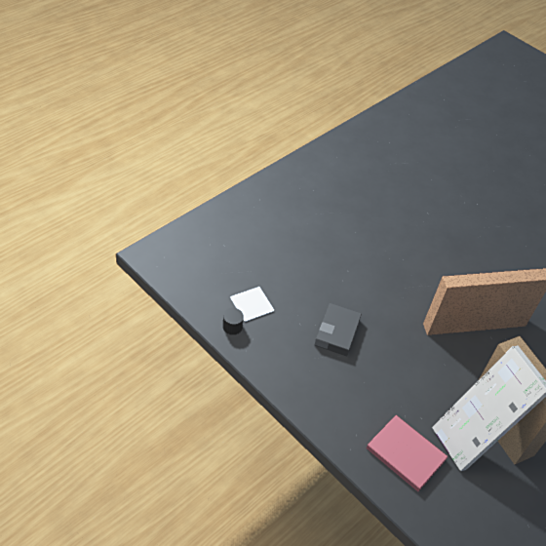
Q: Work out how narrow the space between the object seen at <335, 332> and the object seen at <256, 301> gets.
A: approx. 8.0 centimeters
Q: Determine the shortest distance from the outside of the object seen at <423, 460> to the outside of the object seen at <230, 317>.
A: approx. 26.5 centimeters
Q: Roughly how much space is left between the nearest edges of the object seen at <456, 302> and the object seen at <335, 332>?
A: approx. 10.4 centimeters
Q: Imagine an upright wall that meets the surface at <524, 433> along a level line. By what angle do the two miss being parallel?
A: approx. 0 deg
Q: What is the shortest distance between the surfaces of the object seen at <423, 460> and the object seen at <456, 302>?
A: approx. 17.0 centimeters
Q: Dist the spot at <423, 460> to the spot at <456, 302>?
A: approx. 24.9 centimeters
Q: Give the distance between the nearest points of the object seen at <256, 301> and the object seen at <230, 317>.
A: approx. 0.5 centimeters
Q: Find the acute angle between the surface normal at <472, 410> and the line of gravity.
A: approx. 64 deg
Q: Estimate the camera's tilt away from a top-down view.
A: approx. 40 deg
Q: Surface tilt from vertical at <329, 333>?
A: approx. 90 deg
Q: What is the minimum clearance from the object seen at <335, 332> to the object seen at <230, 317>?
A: approx. 11.6 centimeters
